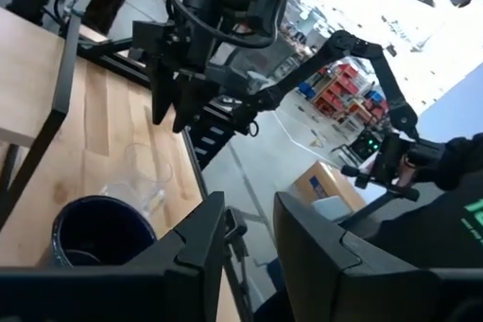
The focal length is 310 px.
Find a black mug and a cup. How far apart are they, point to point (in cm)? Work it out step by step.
Black mug: at (103, 232), depth: about 33.6 cm
Cup: at (141, 176), depth: about 51.5 cm
Gap across the image: about 4.9 cm
Depth gap = 51.5 - 33.6 = 17.9 cm
Total distance = sqrt(gap across the image^2 + depth gap^2) = sqrt(4.9^2 + 17.9^2) = 18.6 cm
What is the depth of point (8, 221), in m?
0.32
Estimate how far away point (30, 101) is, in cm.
25.5
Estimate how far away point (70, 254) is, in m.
0.34
